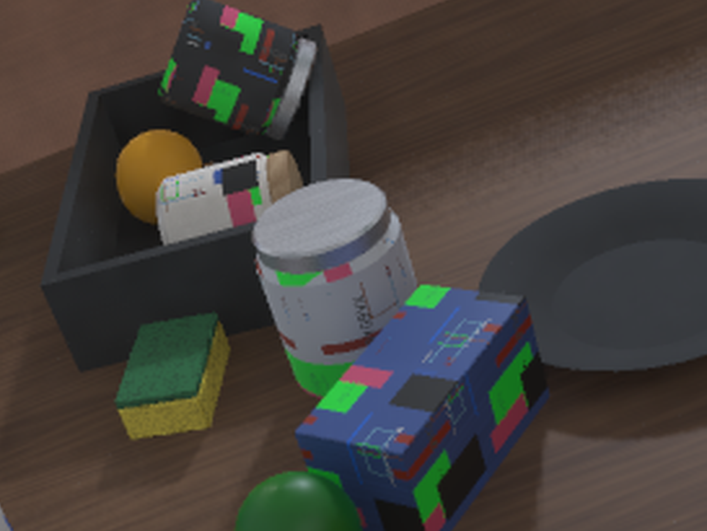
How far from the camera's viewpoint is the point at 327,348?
89.0cm

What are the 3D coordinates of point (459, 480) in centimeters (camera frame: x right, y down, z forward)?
(5.6, 11.4, 80.0)

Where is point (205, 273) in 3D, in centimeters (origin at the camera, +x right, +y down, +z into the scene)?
(-9.7, 0.5, 99.0)

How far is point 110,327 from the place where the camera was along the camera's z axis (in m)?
1.010

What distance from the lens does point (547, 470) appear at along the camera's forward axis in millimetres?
822

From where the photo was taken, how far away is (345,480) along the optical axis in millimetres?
789

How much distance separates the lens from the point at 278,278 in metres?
0.878

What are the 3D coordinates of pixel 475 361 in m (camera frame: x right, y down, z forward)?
(0.063, 0.051, 0.800)

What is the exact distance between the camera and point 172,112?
124.7 centimetres

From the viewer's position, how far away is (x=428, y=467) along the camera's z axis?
0.773 meters

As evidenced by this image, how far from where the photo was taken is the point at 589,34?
1.245 m

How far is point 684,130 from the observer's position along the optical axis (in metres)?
1.081
